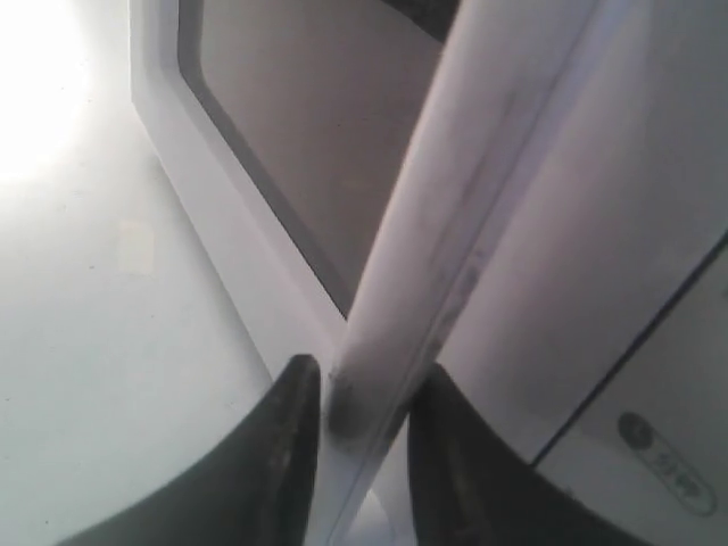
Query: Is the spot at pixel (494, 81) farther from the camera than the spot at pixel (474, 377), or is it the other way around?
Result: Looks like the spot at pixel (474, 377).
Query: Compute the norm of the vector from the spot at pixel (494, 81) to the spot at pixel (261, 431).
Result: ~0.060 m
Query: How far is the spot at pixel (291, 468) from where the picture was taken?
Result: About 0.074 m from the camera.
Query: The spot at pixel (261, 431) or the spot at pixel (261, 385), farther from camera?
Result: The spot at pixel (261, 385), it's more distant.
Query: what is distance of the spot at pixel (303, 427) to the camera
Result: Estimated at 0.091 m.
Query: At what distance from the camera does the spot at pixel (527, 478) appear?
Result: Roughly 0.076 m from the viewpoint.
